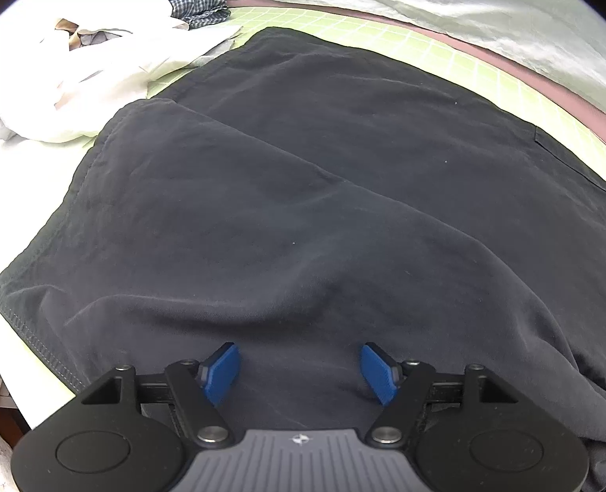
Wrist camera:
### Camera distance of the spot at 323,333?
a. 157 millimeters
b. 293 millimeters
a

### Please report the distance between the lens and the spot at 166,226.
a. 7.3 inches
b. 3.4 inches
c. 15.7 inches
a

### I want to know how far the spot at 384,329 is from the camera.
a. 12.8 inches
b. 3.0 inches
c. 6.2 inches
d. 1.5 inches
c

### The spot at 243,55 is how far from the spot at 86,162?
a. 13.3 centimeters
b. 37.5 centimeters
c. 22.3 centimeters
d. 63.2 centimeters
c

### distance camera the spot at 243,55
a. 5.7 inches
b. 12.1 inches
b

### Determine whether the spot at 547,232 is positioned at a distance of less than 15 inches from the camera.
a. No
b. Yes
b

